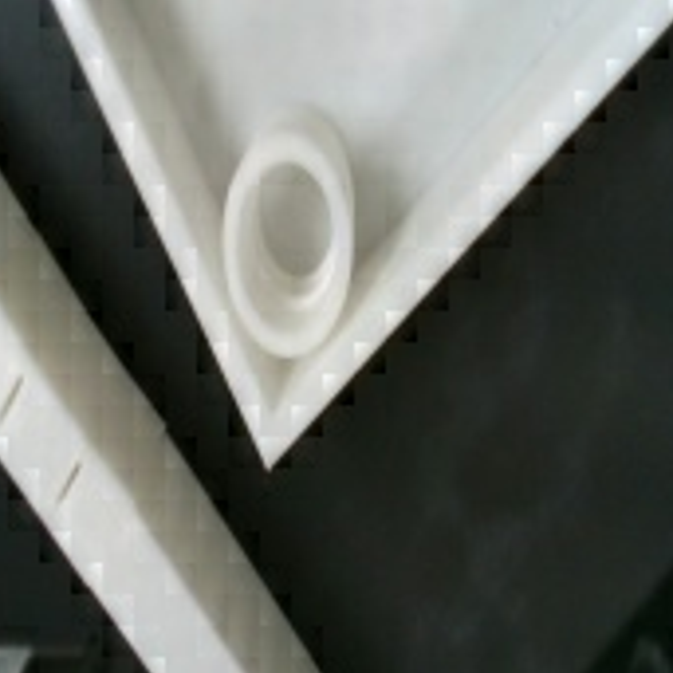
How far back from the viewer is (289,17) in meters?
0.17

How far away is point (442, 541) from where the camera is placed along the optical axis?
19.9cm

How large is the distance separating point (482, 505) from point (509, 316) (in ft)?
0.12

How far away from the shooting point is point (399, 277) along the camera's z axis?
155 millimetres

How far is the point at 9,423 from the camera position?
0.17 metres

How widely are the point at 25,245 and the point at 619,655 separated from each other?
0.20 metres

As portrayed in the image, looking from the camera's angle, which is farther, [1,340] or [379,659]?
[379,659]

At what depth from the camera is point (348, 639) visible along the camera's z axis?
20.7cm

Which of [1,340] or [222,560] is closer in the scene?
[1,340]

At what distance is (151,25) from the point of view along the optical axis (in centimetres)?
16.9

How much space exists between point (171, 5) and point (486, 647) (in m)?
0.15

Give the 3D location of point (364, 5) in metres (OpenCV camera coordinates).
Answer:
(0.007, -0.049, 0.167)

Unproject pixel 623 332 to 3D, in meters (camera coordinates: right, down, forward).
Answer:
(0.084, -0.001, 0.183)

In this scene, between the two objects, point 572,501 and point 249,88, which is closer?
point 249,88

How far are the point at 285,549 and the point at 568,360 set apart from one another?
94 mm

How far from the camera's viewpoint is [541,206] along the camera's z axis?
0.581ft

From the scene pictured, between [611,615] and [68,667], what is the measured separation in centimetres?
17.7

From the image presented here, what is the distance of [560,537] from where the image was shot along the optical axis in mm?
197

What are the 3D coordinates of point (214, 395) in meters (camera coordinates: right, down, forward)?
(-0.038, 0.010, 0.192)

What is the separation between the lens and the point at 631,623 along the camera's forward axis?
202 millimetres
